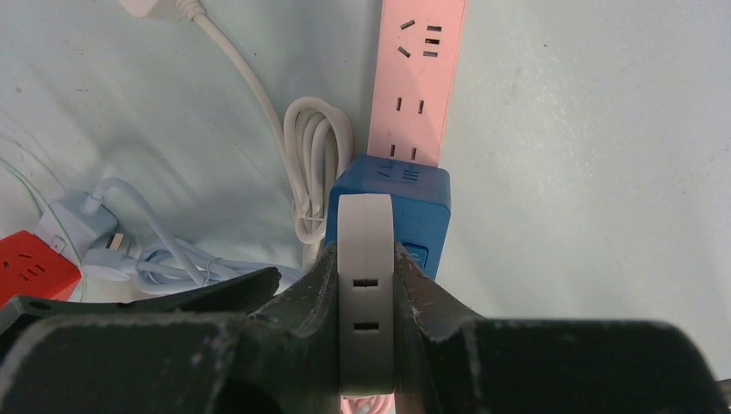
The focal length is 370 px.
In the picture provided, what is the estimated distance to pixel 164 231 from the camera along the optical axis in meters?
0.266

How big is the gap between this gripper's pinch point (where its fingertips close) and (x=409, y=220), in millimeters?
37

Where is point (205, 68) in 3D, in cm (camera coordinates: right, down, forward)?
(-11.2, -9.7, 25.4)

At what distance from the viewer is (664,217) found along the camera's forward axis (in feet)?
0.794

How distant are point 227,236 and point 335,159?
128mm

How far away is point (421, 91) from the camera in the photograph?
0.689 ft

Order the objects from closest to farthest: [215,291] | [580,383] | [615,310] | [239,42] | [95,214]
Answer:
1. [580,383]
2. [215,291]
3. [239,42]
4. [615,310]
5. [95,214]

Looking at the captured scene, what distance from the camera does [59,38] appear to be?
264 mm

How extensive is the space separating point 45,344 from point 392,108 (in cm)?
20.2

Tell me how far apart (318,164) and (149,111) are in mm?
143

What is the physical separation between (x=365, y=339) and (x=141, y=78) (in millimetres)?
263

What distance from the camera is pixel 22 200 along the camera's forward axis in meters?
0.328

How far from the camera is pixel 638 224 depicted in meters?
0.247

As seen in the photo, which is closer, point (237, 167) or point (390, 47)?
point (390, 47)

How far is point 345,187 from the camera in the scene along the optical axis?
0.584 ft

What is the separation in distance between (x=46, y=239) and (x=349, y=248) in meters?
0.329

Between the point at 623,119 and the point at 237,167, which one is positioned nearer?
the point at 623,119

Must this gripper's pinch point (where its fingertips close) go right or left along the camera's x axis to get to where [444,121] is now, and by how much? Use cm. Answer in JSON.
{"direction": "right", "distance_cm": 4.5}

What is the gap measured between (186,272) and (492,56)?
0.867ft

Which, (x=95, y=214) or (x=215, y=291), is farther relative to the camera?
(x=95, y=214)

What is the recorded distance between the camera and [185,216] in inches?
12.04

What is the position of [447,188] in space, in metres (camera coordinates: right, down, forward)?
(0.042, -0.011, 0.198)

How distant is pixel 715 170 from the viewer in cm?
22.6

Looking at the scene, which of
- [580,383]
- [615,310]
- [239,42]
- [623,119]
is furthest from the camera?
[615,310]

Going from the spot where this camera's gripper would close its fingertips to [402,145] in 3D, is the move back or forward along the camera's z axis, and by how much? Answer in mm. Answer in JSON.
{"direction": "forward", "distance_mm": 75}

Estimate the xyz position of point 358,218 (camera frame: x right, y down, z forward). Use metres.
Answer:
(-0.003, 0.003, 0.108)

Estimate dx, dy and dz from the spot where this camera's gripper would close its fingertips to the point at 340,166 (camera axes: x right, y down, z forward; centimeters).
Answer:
(-1.7, -4.4, 8.7)
